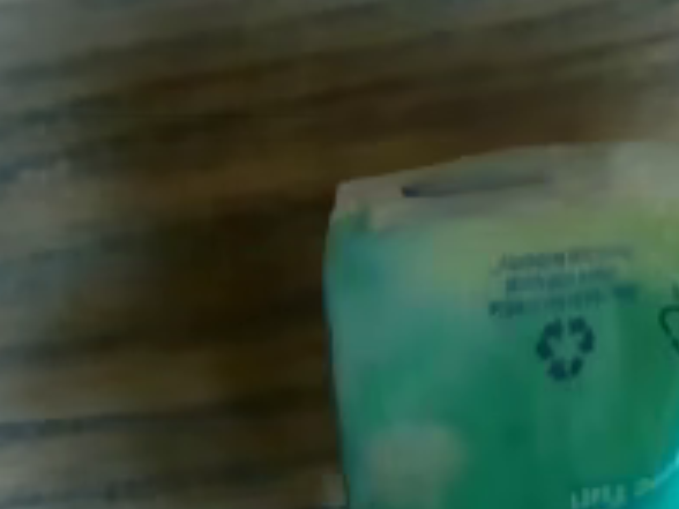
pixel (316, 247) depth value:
10.7 cm
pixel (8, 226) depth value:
10.7 cm
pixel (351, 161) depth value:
10.5 cm
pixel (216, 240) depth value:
10.7 cm
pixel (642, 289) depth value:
7.9 cm
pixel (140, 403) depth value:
11.1 cm
